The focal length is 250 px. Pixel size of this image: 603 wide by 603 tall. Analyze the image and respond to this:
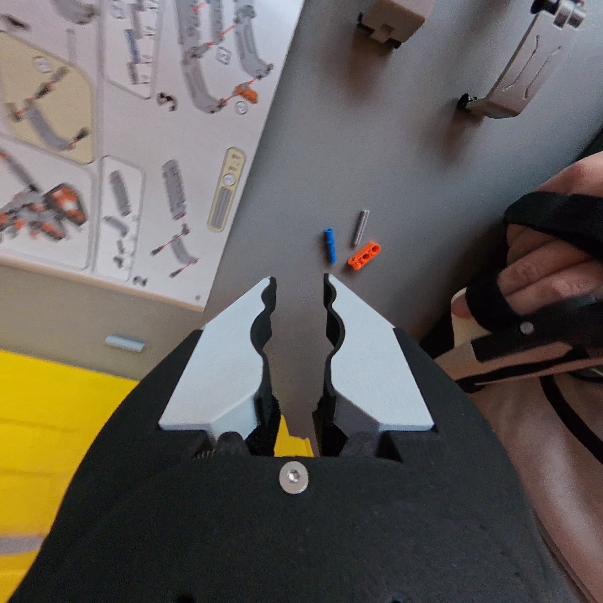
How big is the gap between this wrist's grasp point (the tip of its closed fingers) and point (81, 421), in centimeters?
16.0

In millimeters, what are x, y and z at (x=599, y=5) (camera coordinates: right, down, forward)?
(164, -163, 140)

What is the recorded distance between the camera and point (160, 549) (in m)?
0.042

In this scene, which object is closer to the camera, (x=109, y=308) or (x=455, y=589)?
(x=455, y=589)

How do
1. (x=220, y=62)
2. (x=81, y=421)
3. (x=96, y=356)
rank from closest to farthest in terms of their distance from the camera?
1. (x=220, y=62)
2. (x=81, y=421)
3. (x=96, y=356)

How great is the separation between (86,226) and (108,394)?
115mm

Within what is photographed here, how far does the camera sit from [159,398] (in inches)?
2.75

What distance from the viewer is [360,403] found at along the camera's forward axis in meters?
0.068

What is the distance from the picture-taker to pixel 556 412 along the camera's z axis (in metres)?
0.218

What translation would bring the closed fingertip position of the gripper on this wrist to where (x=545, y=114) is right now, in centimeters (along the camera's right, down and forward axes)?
(15.8, -10.6, 1.1)

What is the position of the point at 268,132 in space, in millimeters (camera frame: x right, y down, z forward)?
(-18, -93, 139)

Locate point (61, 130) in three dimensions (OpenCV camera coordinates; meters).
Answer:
(-0.111, -0.079, 0.117)

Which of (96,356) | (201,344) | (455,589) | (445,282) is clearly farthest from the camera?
(445,282)

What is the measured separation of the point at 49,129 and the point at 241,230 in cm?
9.6

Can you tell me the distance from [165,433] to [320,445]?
25.8cm

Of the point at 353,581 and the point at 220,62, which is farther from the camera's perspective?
the point at 220,62

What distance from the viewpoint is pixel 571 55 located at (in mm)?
149

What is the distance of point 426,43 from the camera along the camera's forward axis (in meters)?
0.133

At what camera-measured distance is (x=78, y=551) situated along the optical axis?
0.042 meters

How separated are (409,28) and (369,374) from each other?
155 mm

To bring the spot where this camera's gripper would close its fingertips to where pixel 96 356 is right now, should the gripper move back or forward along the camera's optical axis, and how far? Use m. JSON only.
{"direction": "forward", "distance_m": 0.032}

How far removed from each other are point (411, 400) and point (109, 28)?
172 mm

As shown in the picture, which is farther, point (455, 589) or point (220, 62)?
point (220, 62)

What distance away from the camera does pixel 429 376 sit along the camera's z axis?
0.076m

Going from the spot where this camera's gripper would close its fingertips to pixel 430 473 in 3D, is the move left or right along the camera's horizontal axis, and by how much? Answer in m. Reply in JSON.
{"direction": "right", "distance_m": 0.028}

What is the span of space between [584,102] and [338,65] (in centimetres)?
16.8

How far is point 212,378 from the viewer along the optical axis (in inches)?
2.97
